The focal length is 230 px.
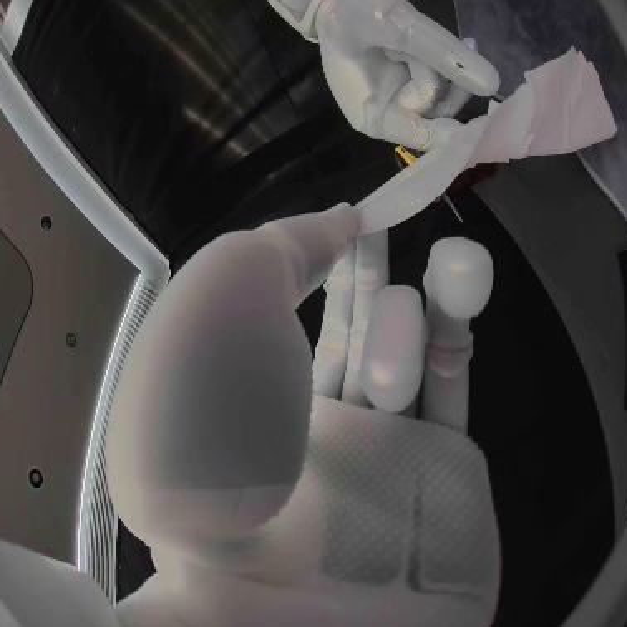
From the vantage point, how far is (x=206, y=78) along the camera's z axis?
693 millimetres

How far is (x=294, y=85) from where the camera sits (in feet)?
2.623

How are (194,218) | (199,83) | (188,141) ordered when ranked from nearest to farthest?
(199,83)
(188,141)
(194,218)

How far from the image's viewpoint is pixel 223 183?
1.089 m

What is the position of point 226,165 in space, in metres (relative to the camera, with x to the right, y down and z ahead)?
(-0.454, -0.626, 1.022)

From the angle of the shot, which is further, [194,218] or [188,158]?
[194,218]

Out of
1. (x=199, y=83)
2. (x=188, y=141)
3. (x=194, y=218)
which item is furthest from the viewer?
(x=194, y=218)

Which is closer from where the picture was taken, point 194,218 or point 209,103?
point 209,103

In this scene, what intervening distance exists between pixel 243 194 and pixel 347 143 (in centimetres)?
61.2

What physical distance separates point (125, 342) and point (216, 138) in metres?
1.026

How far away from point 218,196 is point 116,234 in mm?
684

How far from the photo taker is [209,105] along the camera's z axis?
78.5 centimetres

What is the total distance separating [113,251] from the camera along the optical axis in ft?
3.215

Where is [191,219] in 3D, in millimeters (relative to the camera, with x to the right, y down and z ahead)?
(-754, -461, 1213)

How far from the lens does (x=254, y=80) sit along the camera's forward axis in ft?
2.457

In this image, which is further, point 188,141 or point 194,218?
point 194,218

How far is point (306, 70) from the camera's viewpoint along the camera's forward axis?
75.3 cm

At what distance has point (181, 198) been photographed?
3.621 feet

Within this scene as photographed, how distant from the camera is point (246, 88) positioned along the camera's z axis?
0.770m

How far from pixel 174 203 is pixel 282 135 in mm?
725

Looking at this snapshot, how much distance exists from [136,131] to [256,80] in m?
0.665

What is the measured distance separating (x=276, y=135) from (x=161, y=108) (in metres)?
0.586

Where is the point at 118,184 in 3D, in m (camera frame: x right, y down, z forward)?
(-1.180, -0.612, 0.948)
